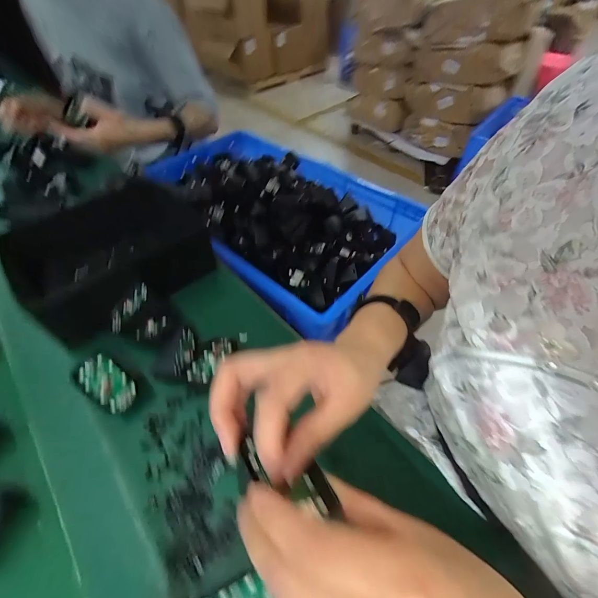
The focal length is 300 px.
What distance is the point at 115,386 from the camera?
331 mm

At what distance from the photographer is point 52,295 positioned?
36.6 cm

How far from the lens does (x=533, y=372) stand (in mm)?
175

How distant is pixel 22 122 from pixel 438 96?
1.574 m

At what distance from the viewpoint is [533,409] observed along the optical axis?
0.174m

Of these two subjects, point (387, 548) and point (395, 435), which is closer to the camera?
point (387, 548)

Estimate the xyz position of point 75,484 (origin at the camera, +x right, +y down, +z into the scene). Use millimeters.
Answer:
(-224, 186, 296)

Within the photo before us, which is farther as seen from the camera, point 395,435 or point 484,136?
point 484,136

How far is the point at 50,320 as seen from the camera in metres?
0.346

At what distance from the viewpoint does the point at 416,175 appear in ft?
6.272

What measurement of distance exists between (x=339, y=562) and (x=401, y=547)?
2.6 cm

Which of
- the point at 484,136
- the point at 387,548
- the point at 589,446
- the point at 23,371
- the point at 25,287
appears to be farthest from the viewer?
the point at 484,136

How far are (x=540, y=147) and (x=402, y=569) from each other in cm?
23.1

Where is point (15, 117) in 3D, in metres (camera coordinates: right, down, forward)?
(-0.608, -0.390, 0.634)

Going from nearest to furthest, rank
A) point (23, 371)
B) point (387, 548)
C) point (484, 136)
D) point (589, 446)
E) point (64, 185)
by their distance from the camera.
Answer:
point (387, 548) < point (589, 446) < point (23, 371) < point (64, 185) < point (484, 136)

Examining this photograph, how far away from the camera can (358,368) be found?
21.3cm

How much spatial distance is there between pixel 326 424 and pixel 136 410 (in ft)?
0.822

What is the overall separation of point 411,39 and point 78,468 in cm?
180.5

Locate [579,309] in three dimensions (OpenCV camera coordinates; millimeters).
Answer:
(148, 5, 156)

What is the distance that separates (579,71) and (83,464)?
51.3 centimetres

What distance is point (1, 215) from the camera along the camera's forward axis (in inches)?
20.19

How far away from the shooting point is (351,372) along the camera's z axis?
0.208 metres

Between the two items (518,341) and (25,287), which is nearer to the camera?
(518,341)
